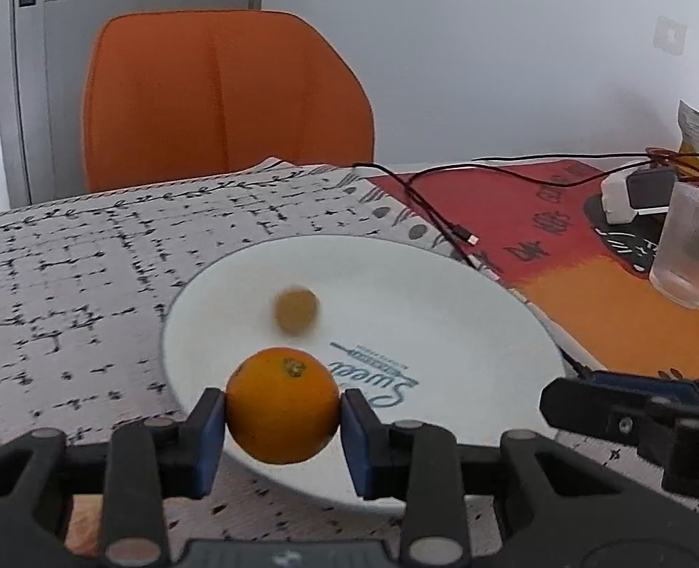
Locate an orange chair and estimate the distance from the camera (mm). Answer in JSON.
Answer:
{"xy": [222, 100], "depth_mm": 727}

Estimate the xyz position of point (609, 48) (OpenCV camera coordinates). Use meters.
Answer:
(0.431, -0.373, 0.696)

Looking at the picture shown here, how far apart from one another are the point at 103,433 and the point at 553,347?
0.757ft

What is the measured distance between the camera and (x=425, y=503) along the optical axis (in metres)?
0.074

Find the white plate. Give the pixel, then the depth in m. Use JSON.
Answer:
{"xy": [464, 322], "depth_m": 0.306}

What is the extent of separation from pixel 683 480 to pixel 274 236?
1.095 ft

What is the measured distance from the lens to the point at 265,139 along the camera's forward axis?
0.771m

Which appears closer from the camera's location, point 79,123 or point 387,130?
point 387,130

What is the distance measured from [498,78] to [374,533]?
0.905m

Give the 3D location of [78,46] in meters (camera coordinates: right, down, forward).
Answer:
(-0.786, -0.710, 1.259)

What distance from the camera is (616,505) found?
0.067 metres

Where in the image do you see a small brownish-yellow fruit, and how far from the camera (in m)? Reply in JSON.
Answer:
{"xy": [295, 310], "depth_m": 0.291}

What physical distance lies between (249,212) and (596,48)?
66.5cm

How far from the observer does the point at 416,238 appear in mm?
418

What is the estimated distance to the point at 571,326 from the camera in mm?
362

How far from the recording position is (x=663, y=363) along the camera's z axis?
0.339 metres

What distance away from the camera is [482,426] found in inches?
9.66

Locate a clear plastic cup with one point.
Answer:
(697, 246)

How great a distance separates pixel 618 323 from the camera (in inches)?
14.88

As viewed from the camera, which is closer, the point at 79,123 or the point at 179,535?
the point at 179,535

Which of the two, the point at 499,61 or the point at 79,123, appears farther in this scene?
the point at 79,123
